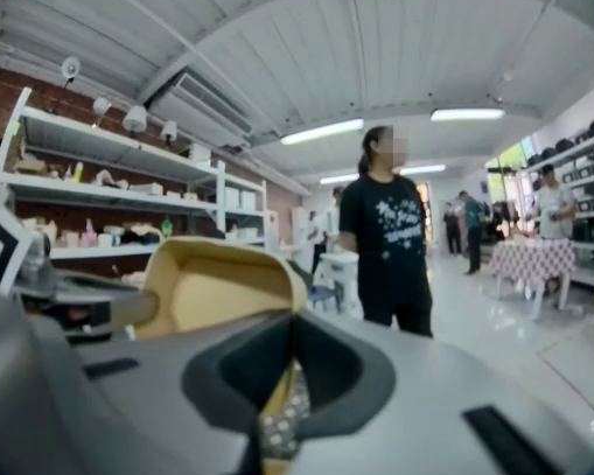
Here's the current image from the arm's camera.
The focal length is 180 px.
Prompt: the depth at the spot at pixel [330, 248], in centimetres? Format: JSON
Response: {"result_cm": 234}

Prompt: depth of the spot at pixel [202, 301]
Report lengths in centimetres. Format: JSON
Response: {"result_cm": 18}

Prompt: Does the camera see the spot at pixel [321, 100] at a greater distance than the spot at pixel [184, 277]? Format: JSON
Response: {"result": true}

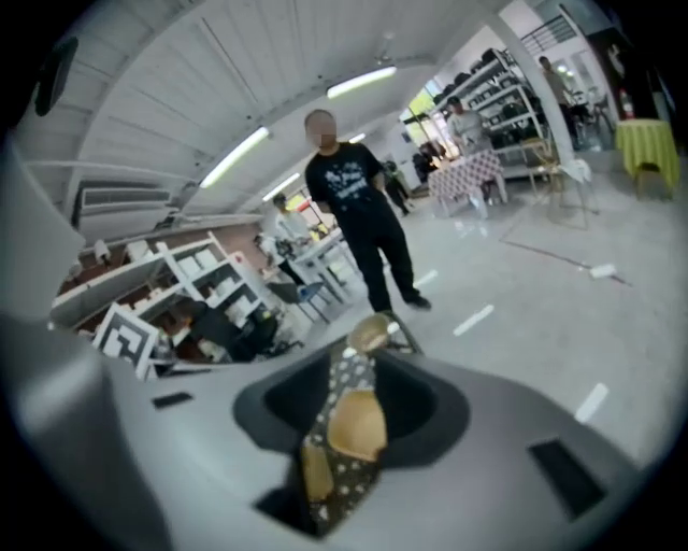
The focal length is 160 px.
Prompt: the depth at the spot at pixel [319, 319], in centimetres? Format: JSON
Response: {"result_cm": 205}

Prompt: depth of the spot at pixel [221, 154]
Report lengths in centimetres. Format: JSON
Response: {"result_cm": 179}

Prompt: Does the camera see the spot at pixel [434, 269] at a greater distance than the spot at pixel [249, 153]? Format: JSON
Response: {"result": false}

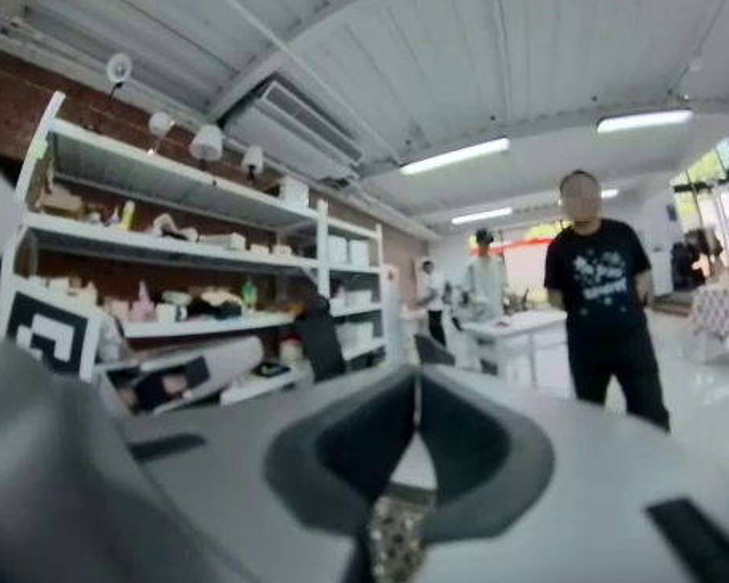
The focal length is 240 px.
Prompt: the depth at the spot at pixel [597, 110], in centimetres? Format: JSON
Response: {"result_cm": 132}

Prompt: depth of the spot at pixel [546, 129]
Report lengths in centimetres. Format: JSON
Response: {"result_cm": 170}

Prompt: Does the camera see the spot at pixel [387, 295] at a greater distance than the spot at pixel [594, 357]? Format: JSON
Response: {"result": true}

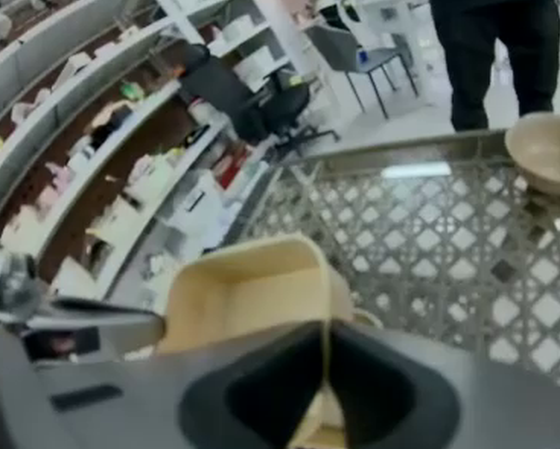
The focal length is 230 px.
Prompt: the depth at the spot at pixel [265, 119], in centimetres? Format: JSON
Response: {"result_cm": 142}

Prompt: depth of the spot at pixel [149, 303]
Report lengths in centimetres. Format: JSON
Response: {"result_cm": 150}

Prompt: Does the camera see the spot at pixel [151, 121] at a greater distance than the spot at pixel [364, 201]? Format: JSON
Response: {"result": true}

